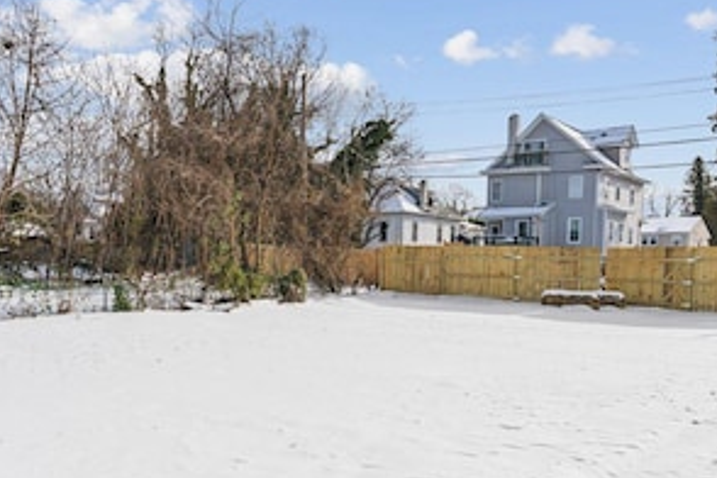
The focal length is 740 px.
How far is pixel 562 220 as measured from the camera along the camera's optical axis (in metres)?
33.0

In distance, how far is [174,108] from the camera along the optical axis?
59.5 ft

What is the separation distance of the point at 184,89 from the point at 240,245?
5024 mm

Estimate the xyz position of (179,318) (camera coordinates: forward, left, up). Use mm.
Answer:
(12544, 3103, -1390)

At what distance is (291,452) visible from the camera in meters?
4.71

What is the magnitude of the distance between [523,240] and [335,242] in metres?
17.3

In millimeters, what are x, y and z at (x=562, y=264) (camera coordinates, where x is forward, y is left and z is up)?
(18780, -5153, -696)

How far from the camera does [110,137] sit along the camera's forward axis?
16.2m

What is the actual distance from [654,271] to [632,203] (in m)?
19.2

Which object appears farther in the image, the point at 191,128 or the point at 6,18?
the point at 191,128

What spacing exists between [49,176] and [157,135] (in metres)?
2.43

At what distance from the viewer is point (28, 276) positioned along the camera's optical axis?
15869 millimetres

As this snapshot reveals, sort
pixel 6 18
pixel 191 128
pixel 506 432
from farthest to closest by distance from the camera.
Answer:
pixel 191 128, pixel 6 18, pixel 506 432

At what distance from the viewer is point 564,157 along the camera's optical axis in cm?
3331

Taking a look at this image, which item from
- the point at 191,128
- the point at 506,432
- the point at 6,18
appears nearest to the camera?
the point at 506,432

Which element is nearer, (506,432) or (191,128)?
(506,432)

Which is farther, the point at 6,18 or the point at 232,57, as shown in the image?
the point at 232,57

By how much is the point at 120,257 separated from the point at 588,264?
11.2 metres

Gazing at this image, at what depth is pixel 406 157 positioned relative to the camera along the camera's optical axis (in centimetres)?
2998

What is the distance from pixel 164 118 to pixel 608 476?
14.0 meters

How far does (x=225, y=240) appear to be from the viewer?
1457 centimetres

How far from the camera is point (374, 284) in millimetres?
22311

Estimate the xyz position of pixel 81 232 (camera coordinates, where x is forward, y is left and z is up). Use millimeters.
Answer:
(15910, 6032, 99)
